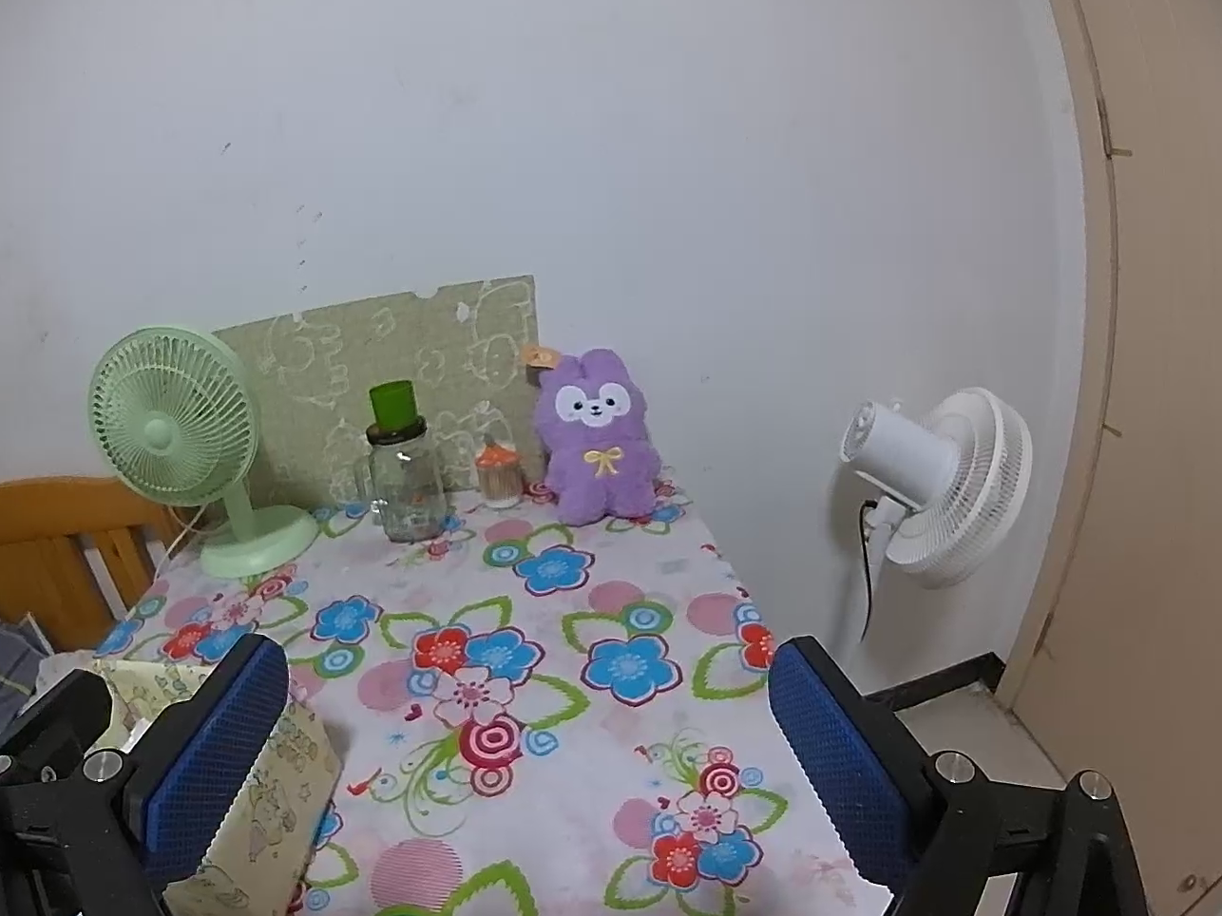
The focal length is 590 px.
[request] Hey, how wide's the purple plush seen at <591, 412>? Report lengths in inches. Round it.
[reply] Roughly 5 in.
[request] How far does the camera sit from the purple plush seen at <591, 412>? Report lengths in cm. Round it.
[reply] Roughly 69 cm.
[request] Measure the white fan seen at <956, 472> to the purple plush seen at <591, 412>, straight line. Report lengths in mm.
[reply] Roughly 494 mm.
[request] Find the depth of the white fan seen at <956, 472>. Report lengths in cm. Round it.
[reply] Roughly 61 cm.
